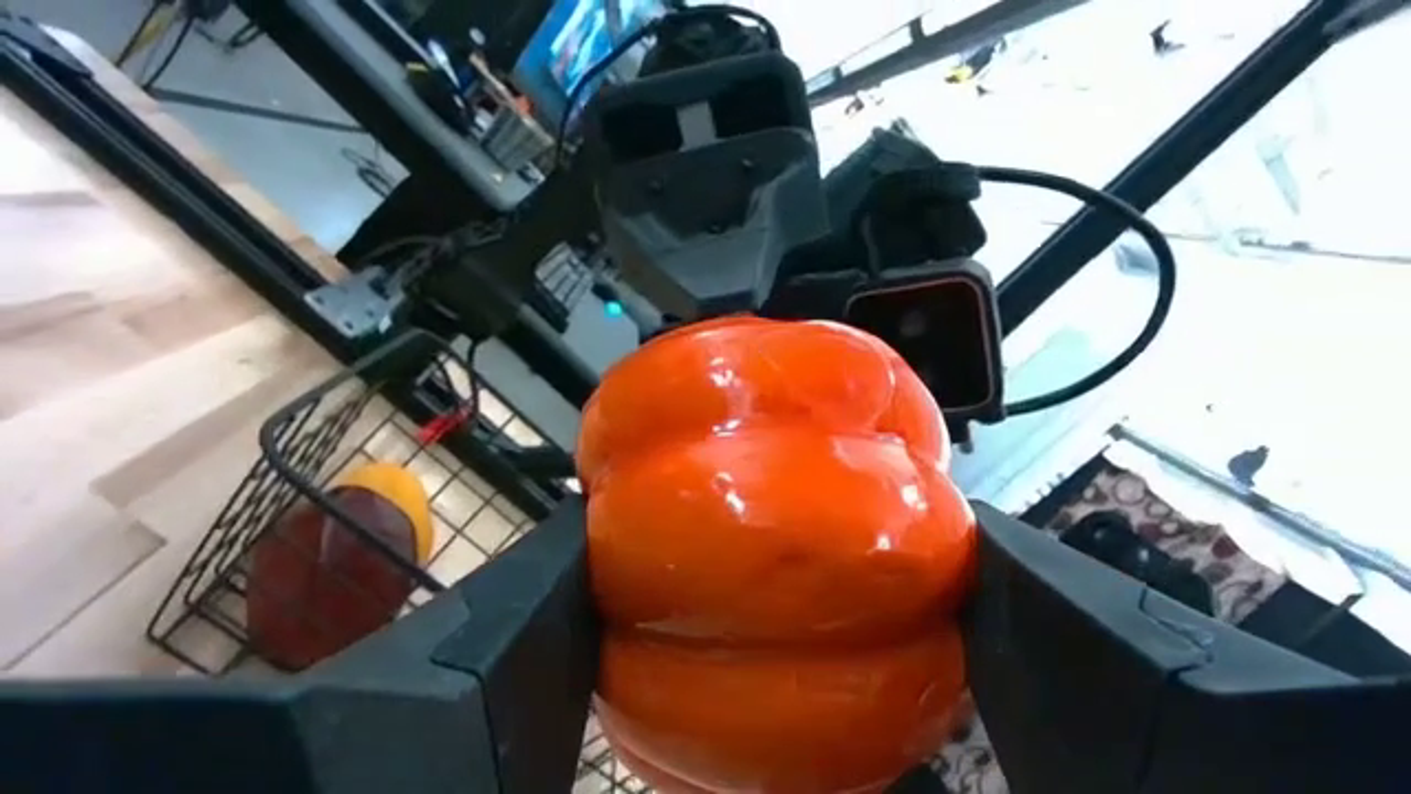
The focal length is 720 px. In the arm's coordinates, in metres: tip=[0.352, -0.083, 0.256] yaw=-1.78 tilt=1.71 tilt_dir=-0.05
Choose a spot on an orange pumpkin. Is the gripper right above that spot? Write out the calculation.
Orange pumpkin: pixel (781, 521)
Going straight down, the gripper lands: below the image
Error right in the image ≈ -0.009 m
Error up in the image ≈ -0.028 m, after correcting for the viewing angle (in raw pixels, the point is above the landing spot)
Image right, in the arm's axes = (cos(yaw), sin(yaw)) = (cos(-1.78), sin(-1.78)) = (-0.208, -0.978)
Image up, in the arm's axes = (-sin(yaw), cos(yaw)) = (0.978, -0.208)
Move = error right * image right + error up * image up = -0.009 * (-0.208, -0.978) + (-0.028) * (0.978, -0.208) = (-0.026, 0.015) m
Target = tip + move = (0.352, -0.083) + (-0.026, 0.015) = (0.326, -0.068) m
Length of the move = sqrt((-0.026)^2 + 0.015^2) = 0.030 m
Lined up (within 0.02 m)? 0.030 >= 0.02, so no
